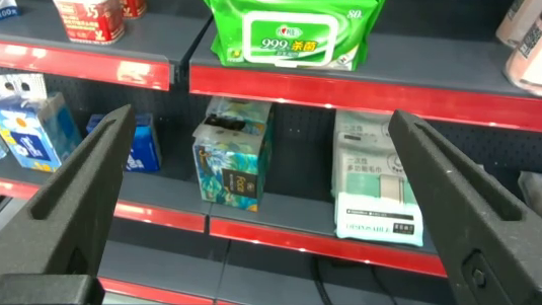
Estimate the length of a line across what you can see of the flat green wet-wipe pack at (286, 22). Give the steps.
Real size ≈ 19.6 cm
Opposite edges: (215, 21), (373, 25)
Apparent size = √((373 − 215)² + (25 − 21)²) = 158 px
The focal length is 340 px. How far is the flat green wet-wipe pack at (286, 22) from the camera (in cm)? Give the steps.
Depth = focal length × real size / apparent size = 340 × 19.6 / 158 = 42.2 cm
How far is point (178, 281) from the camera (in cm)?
95.3
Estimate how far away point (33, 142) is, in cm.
72.5
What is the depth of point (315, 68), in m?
0.451
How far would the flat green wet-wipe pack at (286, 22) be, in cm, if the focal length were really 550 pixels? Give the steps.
Depth = focal length × real size / apparent size = 550 × 19.6 / 158 = 68.2 cm
